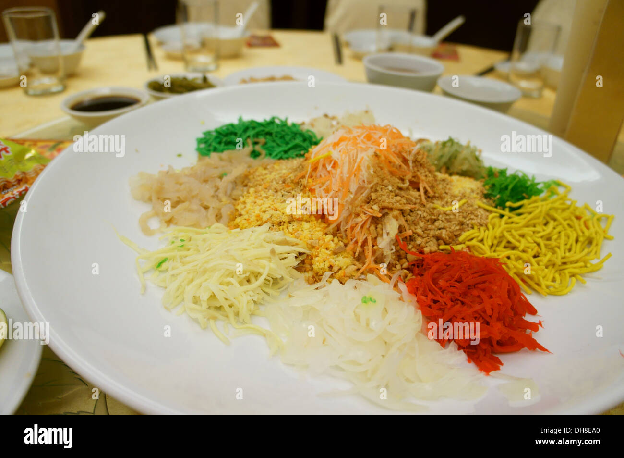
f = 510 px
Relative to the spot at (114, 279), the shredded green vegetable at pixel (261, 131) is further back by 15 cm.
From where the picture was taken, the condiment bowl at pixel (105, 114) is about 50 cm away.
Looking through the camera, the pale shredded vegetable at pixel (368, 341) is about 33 cm away.
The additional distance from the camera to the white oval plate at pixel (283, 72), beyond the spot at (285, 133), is 15 cm.
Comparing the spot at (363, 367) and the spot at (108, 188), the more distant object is the spot at (108, 188).
